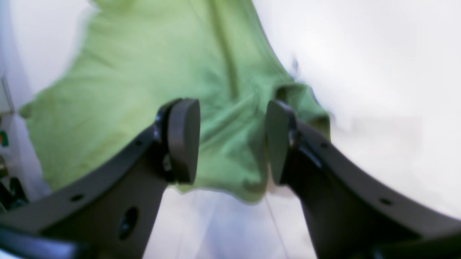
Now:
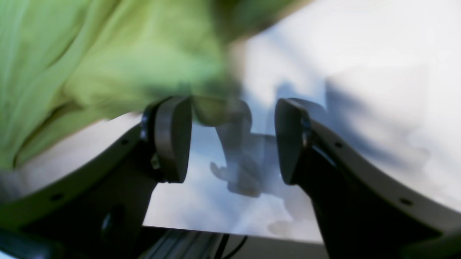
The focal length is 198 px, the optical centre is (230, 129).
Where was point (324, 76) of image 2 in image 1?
hidden
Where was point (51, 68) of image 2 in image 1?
hidden
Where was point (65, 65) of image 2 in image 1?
hidden
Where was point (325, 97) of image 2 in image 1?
hidden
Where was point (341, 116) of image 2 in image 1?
hidden
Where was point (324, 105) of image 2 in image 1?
hidden
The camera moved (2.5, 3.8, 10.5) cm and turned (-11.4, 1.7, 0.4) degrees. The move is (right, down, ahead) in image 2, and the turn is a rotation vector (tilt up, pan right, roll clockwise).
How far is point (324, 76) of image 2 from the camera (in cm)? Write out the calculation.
In image 1: hidden, so can't triangulate
Depth ≈ 11.0 cm
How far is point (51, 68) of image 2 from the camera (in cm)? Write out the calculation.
In image 1: hidden, so can't triangulate
Depth ≈ 18.9 cm
